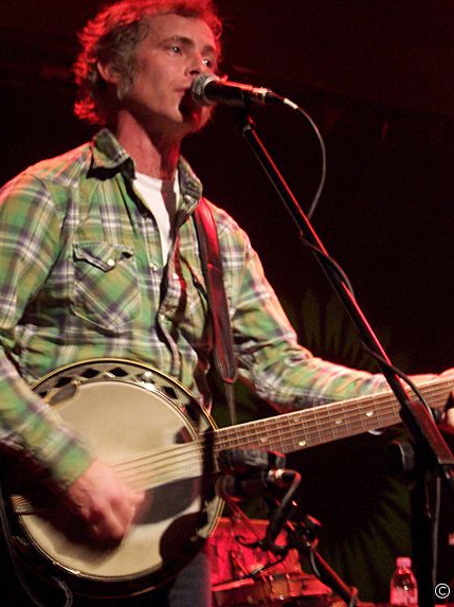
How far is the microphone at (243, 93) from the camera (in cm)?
268.6
